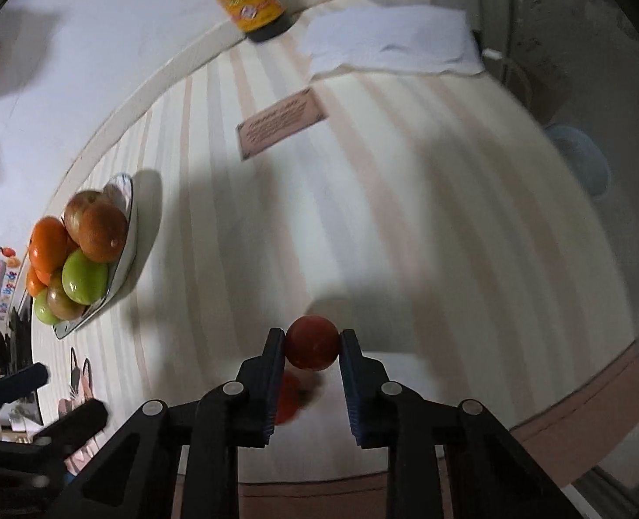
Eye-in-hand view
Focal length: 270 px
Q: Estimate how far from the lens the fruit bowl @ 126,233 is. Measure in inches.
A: 7.4
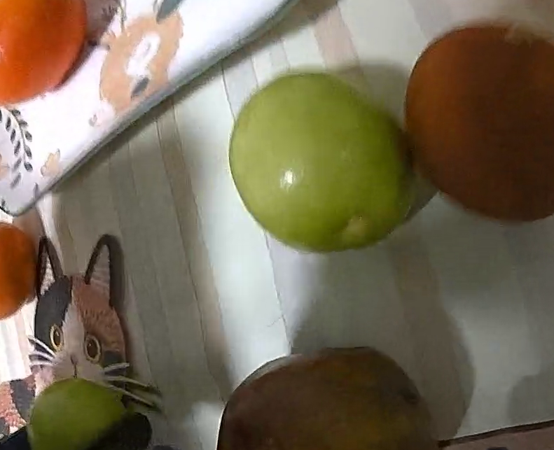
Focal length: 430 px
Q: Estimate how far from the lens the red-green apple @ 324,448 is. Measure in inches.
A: 3.7
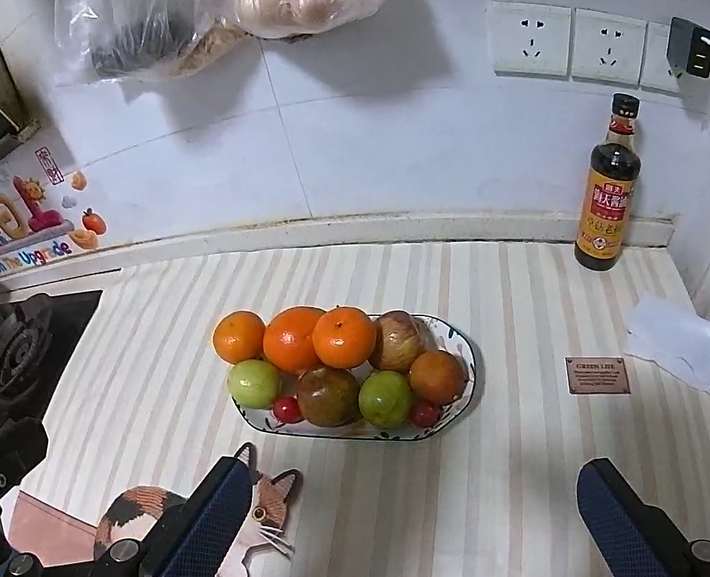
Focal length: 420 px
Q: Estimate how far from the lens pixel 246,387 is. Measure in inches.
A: 16.9
